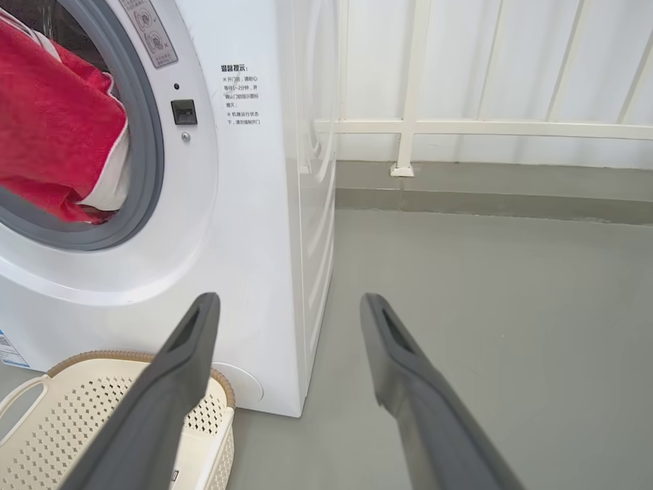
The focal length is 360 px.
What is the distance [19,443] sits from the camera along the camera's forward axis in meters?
0.40

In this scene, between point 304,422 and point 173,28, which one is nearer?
point 173,28

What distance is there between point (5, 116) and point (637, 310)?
1117 mm

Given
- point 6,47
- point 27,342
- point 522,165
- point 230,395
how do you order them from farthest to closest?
point 522,165
point 27,342
point 230,395
point 6,47

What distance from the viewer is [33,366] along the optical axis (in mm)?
594

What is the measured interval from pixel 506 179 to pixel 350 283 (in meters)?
0.70

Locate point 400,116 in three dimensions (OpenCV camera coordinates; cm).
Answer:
(24.1, -43.3, 128.8)

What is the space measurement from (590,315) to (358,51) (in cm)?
97.6

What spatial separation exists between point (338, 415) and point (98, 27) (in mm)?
601

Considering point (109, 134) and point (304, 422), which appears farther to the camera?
point (304, 422)

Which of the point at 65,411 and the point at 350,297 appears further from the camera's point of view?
the point at 350,297

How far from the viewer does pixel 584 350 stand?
724mm

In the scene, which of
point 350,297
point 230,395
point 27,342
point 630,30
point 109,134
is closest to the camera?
point 109,134

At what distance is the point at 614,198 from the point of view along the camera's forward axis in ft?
3.68

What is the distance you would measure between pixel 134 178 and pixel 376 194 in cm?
92.7

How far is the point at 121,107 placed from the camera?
1.095 feet

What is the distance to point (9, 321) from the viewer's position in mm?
525

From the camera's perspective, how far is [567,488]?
0.50 metres

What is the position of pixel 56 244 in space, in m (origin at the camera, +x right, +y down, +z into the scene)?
(-0.372, -0.003, 0.443)

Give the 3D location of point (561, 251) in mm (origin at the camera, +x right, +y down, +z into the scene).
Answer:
(619, 20, 1025)

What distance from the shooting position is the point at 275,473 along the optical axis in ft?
1.63

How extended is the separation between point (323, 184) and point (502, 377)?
0.47m

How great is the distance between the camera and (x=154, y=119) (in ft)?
1.12
